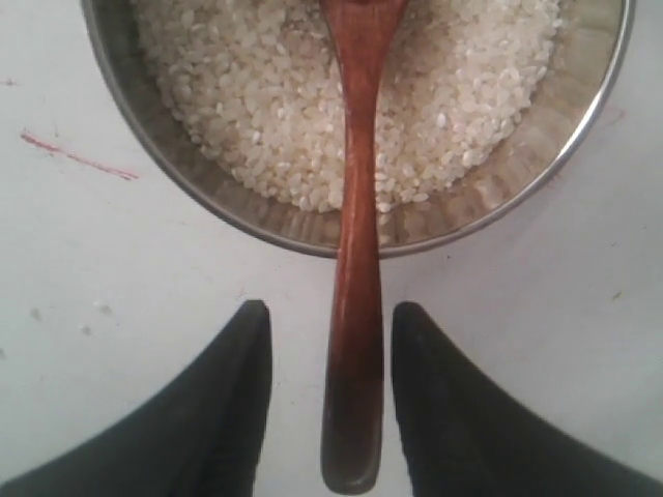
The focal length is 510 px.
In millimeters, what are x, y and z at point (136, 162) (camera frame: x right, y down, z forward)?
(-70, -23, 185)

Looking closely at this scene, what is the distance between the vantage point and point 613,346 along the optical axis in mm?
225

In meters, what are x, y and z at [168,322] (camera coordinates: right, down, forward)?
(-0.062, 0.037, 0.198)

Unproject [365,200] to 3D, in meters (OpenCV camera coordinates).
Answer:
(0.008, -0.006, 0.120)

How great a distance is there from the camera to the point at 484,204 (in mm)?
142

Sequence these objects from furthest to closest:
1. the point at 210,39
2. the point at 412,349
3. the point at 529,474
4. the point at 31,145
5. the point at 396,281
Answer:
the point at 396,281, the point at 31,145, the point at 210,39, the point at 412,349, the point at 529,474

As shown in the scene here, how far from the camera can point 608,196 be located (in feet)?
0.690

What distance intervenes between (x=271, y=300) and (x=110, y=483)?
0.469 ft

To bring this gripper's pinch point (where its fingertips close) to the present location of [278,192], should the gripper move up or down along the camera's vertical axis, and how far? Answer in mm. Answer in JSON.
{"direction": "up", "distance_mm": 42}

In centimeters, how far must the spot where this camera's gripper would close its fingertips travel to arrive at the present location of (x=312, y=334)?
8.7

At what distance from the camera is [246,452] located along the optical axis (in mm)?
98

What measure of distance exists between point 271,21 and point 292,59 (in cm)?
1.2

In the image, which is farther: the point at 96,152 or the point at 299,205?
the point at 96,152

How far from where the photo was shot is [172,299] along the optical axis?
196 mm

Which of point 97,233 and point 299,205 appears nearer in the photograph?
point 299,205

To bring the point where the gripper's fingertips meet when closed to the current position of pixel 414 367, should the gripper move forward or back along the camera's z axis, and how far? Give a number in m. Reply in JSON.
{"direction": "back", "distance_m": 0.028}

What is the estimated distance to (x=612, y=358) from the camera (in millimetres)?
226

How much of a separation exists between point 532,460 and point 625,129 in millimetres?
184

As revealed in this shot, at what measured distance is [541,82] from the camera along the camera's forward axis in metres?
0.155

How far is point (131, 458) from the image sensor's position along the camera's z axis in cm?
6.5

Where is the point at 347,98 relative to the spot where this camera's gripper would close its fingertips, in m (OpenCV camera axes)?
(0.005, -0.064, 0.010)

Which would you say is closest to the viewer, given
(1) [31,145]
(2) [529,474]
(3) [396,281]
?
(2) [529,474]

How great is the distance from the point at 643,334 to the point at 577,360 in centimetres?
3.2

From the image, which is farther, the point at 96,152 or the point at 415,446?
the point at 96,152

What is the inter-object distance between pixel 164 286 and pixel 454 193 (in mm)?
113

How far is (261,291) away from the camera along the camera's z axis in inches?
7.88

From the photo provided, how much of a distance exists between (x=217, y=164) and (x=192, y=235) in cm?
5.3
